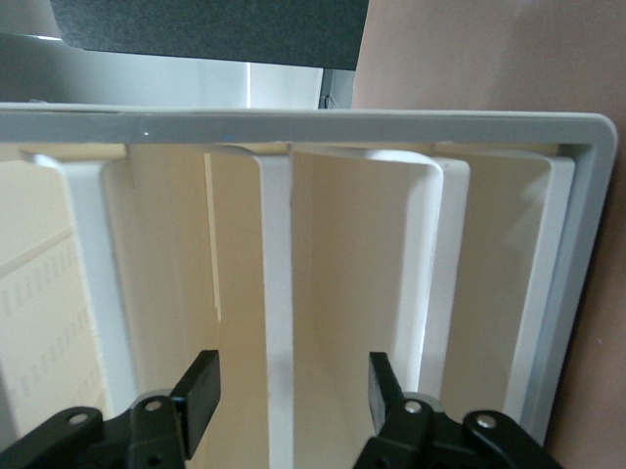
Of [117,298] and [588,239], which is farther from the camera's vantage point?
[588,239]

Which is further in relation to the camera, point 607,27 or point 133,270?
point 607,27

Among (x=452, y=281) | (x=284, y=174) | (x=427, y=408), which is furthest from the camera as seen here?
(x=452, y=281)

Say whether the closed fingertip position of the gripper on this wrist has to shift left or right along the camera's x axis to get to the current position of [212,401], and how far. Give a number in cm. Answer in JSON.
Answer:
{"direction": "left", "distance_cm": 3.0}

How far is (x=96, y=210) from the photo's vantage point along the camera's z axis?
0.133 meters

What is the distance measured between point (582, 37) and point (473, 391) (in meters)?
0.206

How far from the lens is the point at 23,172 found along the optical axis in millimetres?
195

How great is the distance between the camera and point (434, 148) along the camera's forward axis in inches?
6.11

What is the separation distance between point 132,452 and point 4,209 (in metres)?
0.158

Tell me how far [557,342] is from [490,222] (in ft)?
0.239

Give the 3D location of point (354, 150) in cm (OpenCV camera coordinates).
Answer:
(1.5, -3.5, 15.0)

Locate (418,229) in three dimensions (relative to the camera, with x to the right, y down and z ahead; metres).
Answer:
(0.045, -0.004, 0.169)

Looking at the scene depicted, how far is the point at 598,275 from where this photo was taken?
18.7 centimetres

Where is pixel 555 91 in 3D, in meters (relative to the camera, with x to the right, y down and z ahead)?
(0.134, -0.083, 0.211)

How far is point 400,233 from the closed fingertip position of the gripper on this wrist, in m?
0.088

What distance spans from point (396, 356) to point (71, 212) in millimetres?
163

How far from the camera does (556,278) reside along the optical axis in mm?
191

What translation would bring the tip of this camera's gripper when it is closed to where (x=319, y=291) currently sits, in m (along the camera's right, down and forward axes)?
(0.014, 0.001, 0.290)

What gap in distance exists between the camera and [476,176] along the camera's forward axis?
186 millimetres

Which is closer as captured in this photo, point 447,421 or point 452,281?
point 447,421

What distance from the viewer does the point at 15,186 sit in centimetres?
18.9

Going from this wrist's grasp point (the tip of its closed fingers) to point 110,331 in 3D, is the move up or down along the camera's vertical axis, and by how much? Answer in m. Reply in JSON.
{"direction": "up", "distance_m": 0.026}

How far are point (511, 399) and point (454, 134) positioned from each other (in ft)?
0.517

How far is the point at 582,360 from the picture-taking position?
0.196 metres

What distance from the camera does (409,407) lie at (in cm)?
11.3

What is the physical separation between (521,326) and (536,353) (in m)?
0.017

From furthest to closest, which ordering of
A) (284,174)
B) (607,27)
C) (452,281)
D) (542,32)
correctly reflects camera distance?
(542,32) → (607,27) → (452,281) → (284,174)
